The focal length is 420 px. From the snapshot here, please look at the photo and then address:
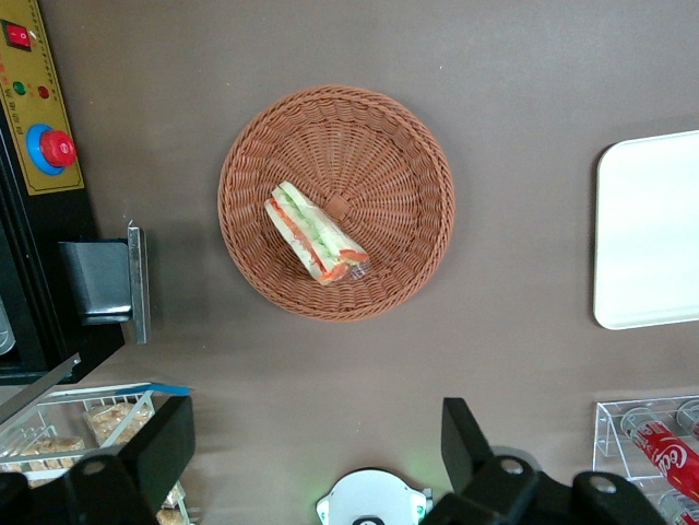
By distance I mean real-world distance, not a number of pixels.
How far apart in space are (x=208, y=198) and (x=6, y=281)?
24.3cm

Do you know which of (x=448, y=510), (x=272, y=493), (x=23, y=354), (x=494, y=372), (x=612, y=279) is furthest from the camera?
(x=272, y=493)

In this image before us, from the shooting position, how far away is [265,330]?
2.097 feet

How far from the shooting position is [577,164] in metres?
0.549

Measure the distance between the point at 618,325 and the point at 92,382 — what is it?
81.2 centimetres

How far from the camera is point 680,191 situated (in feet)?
1.815

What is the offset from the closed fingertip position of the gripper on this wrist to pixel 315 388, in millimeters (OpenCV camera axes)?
(-47, 138, 505)

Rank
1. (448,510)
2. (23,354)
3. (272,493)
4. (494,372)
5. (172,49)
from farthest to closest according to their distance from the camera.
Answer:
(272,493)
(494,372)
(172,49)
(23,354)
(448,510)

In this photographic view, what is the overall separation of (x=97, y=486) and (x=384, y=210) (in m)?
0.488

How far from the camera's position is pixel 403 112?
0.483 metres

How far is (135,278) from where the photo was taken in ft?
1.710

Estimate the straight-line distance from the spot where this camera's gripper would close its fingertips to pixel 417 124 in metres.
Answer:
0.399

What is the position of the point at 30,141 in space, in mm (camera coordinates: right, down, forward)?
(-356, -140, 465)

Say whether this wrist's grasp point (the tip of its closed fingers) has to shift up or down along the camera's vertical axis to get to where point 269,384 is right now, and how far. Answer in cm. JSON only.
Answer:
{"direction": "down", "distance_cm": 13.1}

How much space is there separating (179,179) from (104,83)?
0.482ft

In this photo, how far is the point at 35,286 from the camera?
1.552 ft

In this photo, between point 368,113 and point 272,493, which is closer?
point 368,113

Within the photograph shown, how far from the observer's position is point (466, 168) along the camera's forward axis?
556mm

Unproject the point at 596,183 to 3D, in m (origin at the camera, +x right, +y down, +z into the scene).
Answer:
(0.322, -0.112, 0.555)

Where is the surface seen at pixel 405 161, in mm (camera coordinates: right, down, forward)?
(68, -136, 540)

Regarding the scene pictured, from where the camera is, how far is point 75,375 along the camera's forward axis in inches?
20.39

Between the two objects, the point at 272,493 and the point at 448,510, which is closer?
the point at 448,510

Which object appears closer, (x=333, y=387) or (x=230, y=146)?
(x=230, y=146)

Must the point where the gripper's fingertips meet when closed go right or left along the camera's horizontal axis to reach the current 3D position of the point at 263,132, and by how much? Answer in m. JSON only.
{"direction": "left", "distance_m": 0.094}

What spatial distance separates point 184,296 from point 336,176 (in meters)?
0.291

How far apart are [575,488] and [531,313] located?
0.559m

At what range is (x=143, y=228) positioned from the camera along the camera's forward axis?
59.5 cm
